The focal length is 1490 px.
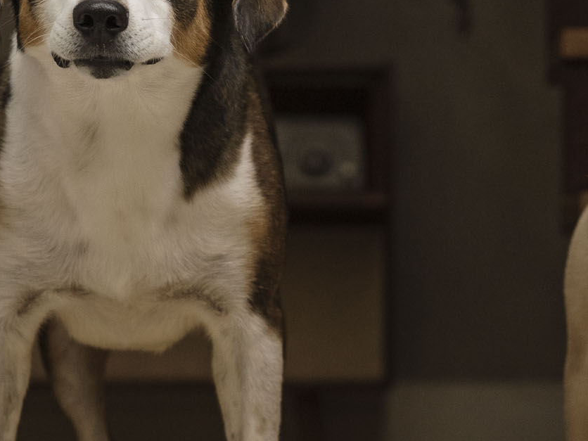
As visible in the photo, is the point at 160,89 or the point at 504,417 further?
the point at 504,417

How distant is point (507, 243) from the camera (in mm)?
5275

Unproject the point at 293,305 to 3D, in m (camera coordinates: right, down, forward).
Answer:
(0.00, 0.27, 4.76)

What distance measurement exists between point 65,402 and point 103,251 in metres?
0.54

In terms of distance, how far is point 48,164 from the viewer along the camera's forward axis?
240 cm

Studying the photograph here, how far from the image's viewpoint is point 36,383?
4.84 metres

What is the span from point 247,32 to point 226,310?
0.45 meters

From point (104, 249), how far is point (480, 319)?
9.93ft

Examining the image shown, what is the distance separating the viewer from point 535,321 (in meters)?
5.23

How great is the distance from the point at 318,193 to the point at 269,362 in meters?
2.27

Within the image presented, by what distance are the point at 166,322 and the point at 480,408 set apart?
2.87m

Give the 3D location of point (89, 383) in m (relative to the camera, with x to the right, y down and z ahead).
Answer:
(-0.38, 0.31, 2.84)

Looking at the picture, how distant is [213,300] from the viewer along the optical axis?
7.98 feet

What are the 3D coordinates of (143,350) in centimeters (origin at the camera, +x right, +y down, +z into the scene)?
(-27, 23, 267)

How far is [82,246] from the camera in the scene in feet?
7.86

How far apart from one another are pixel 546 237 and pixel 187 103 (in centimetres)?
304

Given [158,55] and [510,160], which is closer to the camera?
[158,55]

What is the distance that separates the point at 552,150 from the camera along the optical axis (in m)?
5.27

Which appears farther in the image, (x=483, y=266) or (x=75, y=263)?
(x=483, y=266)

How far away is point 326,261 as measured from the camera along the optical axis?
15.7 feet

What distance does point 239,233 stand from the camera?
2421mm
